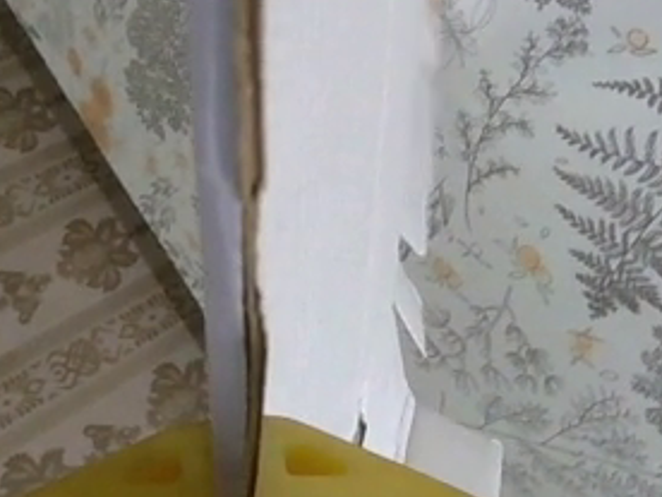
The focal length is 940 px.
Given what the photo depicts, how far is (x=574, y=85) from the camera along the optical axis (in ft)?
1.243

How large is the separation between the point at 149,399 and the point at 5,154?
0.240m

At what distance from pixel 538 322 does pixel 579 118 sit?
0.373 ft

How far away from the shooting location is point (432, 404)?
55.2 centimetres

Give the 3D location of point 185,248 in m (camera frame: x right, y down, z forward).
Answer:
(-0.108, 0.000, 0.695)

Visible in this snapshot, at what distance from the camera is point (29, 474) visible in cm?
70.3

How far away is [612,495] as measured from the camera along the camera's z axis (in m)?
0.479

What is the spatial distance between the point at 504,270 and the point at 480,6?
0.427 ft

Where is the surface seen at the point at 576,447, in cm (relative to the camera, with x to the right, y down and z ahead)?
(11.6, 9.3, 48.1)

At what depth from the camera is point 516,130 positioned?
1.351 ft

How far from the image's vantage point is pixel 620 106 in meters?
0.369

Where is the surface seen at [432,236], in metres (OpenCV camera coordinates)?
(0.050, -0.007, 0.485)

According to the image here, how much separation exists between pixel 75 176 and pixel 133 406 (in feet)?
0.665

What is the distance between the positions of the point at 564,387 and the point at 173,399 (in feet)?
1.274

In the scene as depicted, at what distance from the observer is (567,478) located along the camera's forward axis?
49.9cm

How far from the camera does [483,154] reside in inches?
17.05

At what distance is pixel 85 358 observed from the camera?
2.462 feet

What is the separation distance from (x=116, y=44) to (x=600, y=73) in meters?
0.377
